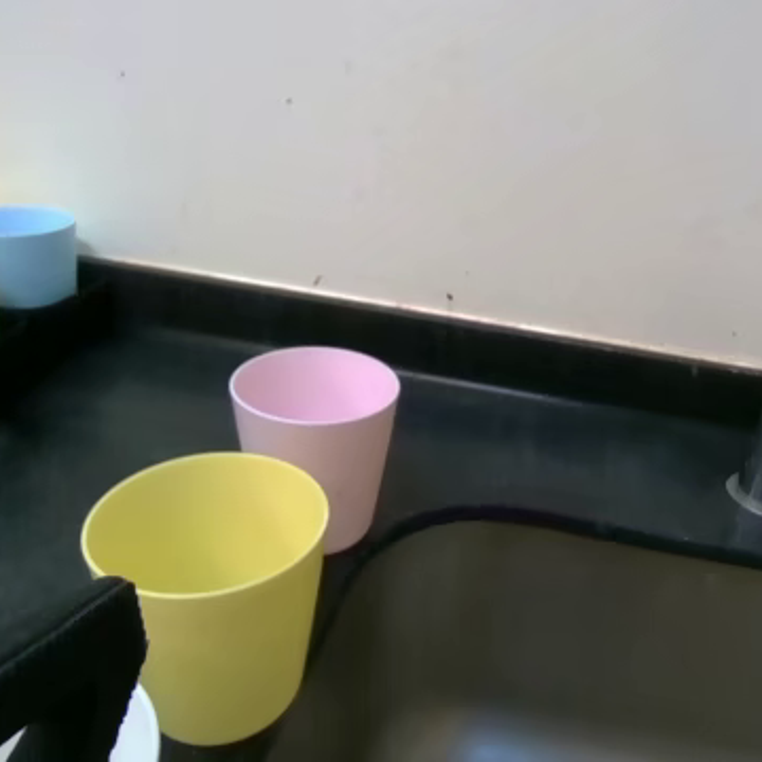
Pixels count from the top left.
### Is nudging the pink cup near column 314, row 392 to the left in the camera frame the way to close the gap between it and the gripper?
No.

### Which way, left or right, should you tell someone standing behind the camera and facing the same way to turn so the yellow cup near column 206, row 528 is straight ahead?
Left.

### Is the yellow cup near column 206, row 528 farther from the left or right edge of the photo?
Right.

